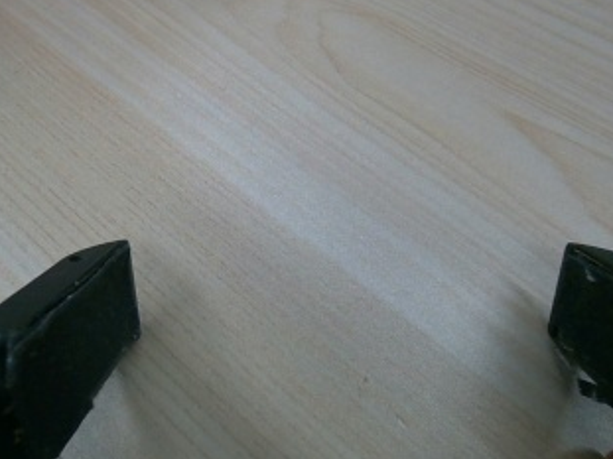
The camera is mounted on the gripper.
The distance from the camera to pixel column 472, row 436 exceeds that to pixel column 562, row 345 by 2 centimeters.
Measured from the camera, the farther of pixel column 280, row 115 and pixel column 62, row 400 is pixel column 280, row 115.
From where the picture was taken, pixel column 164, row 412 is about 12 centimeters away.
